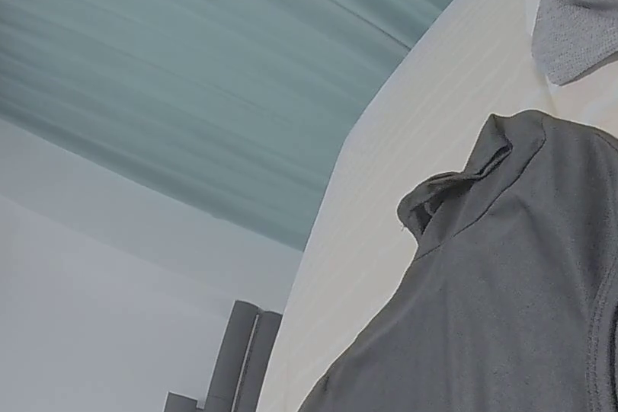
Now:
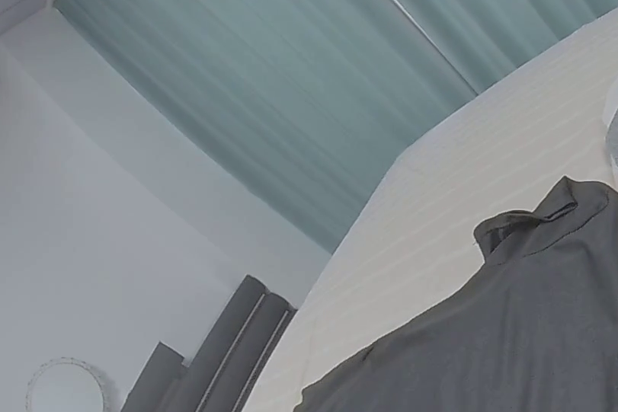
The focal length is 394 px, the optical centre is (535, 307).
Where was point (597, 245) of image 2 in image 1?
[538, 201]
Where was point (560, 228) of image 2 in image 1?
[494, 185]
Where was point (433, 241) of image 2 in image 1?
[377, 227]
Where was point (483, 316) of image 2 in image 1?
[424, 322]
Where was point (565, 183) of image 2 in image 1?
[493, 122]
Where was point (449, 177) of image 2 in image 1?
[386, 149]
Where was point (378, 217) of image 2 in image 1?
[331, 211]
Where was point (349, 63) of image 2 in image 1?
[272, 57]
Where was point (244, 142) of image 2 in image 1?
[194, 170]
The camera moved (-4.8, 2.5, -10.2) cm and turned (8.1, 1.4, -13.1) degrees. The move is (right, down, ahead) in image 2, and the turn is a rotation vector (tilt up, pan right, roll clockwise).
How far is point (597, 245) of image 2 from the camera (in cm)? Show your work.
Match in image 1: (538, 201)
Lens distortion: small
Corrected for the turn = (538, 201) rotated by (-8.1, -1.4, 13.1) degrees = (546, 261)
Parallax in x = 546 - 597 = -51 px
Pixels from centre = 546 - 535 = 11 px
Depth = (focal length * move right - pixels from centre * move ahead) / parallax = (394 * (-4.8) - 11 * (-10.2)) / (-51) = (-1891.2 - (-112.2)) / (-51) = -1779 / (-51) = 34.9 cm
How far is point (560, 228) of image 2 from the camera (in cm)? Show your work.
Match in image 1: (494, 185)
Lens distortion: small
Corrected for the turn = (494, 185) rotated by (-8.1, -1.4, 13.1) degrees = (507, 236)
Parallax in x = 507 - 560 = -53 px
Pixels from centre = 507 - 535 = -28 px
Depth = (focal length * move right - pixels from centre * move ahead) / parallax = (394 * (-4.8) - (-28) * (-10.2)) / (-53) = (-1891.2 - 285.6) / (-53) = -2176.8 / (-53) = 41.1 cm
